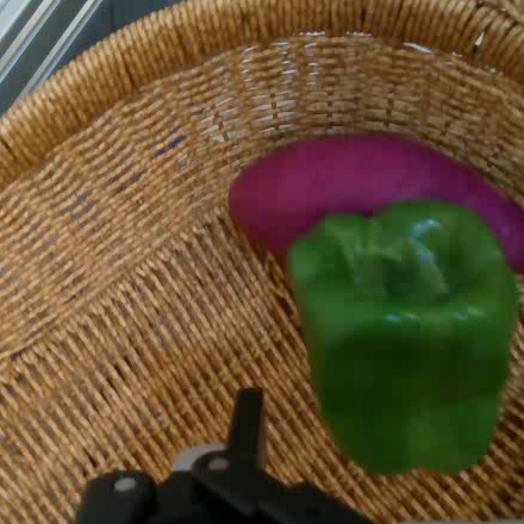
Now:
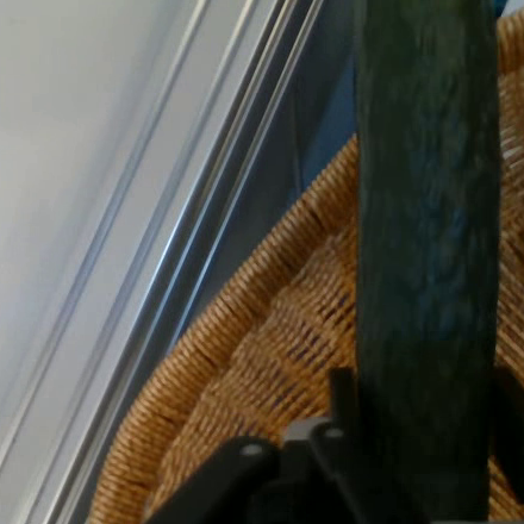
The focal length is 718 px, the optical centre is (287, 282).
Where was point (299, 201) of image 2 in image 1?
out of view
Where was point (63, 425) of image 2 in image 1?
out of view
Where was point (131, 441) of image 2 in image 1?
out of view
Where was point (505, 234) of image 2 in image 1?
[217, 209]
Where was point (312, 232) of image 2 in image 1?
[6, 160]
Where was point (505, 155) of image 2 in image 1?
[229, 134]
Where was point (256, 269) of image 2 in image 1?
out of view
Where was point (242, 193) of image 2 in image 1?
hidden
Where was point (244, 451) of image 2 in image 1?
on the gripper
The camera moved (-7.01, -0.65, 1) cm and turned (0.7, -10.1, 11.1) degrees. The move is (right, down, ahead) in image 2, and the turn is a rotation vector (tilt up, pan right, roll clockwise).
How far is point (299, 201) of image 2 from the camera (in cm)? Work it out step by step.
Same point in image 1: out of view, so can't triangulate
Depth by eye ≈ 26.2 cm
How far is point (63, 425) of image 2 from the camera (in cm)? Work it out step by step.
Same point in image 1: out of view, so can't triangulate
Depth by eye ≈ 40.6 cm
